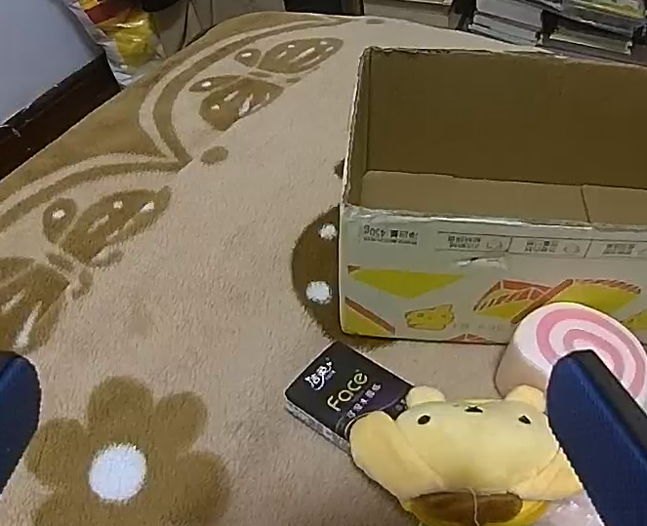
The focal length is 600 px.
Q: I want to know how far the yellow bear plush at (459, 448) is from the camera.
1. 131 mm
2. 260 mm
3. 185 mm
A: 2
Q: Camera-wise, the point at (276, 470) or the point at (480, 20), which is closer?
1. the point at (276, 470)
2. the point at (480, 20)
A: 1
Q: quick q: the point at (294, 291) under 600 mm from the cam?
1. Yes
2. No
A: 1
Q: Say which is nearer to the lens: the point at (498, 33) or the point at (22, 517).
1. the point at (22, 517)
2. the point at (498, 33)
A: 1
